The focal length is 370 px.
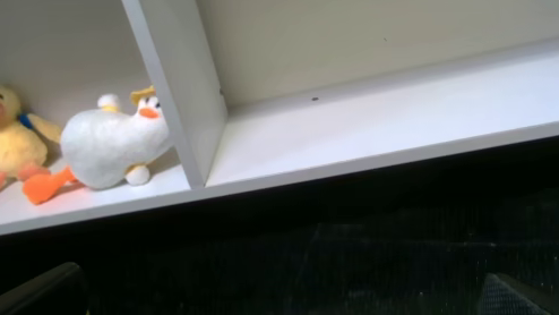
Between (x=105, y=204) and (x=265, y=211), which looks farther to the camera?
(x=265, y=211)

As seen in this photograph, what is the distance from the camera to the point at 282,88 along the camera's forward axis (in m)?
0.494

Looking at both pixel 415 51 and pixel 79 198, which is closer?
pixel 79 198

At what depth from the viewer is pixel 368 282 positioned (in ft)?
1.004

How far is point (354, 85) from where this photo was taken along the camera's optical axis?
1.567 feet

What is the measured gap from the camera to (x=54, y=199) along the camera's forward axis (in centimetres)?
35.6

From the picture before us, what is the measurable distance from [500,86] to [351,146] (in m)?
0.178

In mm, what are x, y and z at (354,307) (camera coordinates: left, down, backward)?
(-58, 116, -289)

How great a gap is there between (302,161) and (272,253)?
10.1cm

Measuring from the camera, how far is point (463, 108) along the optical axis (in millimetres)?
352

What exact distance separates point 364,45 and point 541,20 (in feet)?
0.717

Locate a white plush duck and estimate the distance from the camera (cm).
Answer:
(106, 147), 32.8 cm

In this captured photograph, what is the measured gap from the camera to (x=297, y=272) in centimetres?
33.1

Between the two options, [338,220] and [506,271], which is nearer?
[506,271]

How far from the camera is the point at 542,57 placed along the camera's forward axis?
0.430 metres

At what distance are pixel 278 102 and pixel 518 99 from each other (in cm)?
25.5

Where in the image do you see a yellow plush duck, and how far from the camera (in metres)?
(2, 137), 0.405 metres

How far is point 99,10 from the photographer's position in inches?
16.04

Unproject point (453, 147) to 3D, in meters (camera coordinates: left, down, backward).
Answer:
(-0.139, -0.008, -0.303)
